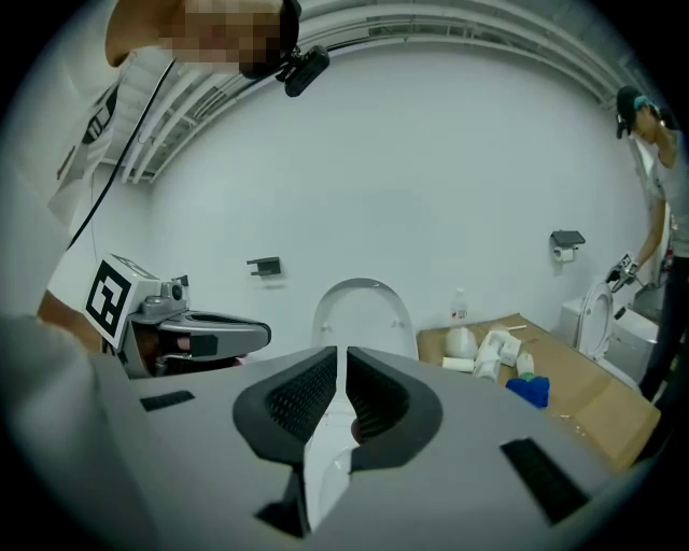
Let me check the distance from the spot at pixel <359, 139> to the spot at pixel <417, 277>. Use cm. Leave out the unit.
76.6

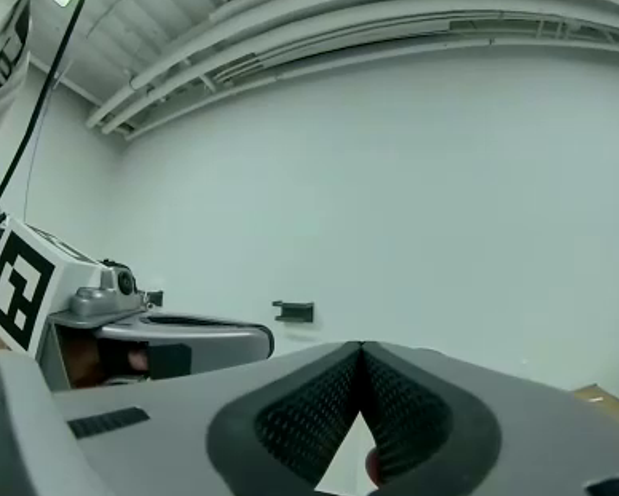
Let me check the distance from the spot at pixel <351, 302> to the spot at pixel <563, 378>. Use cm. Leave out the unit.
100.1

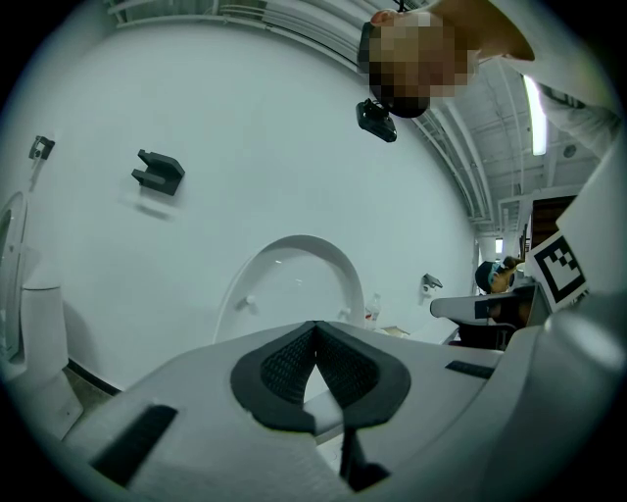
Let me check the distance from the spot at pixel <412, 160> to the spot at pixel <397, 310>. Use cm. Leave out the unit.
124.8

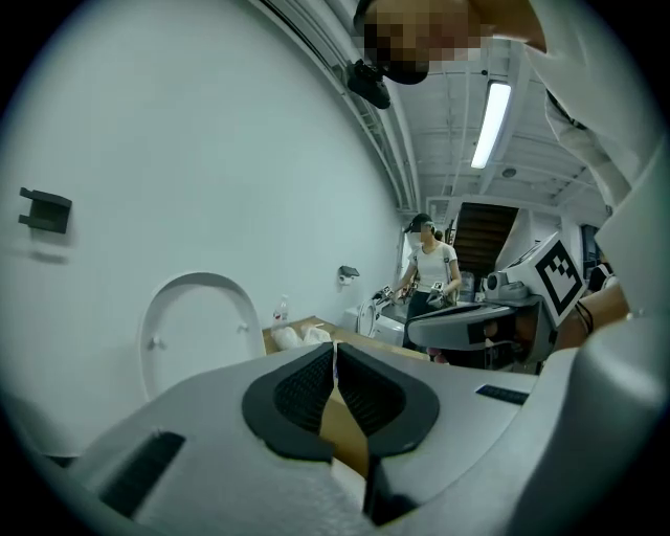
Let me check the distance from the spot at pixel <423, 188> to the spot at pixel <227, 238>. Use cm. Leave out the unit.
346.6

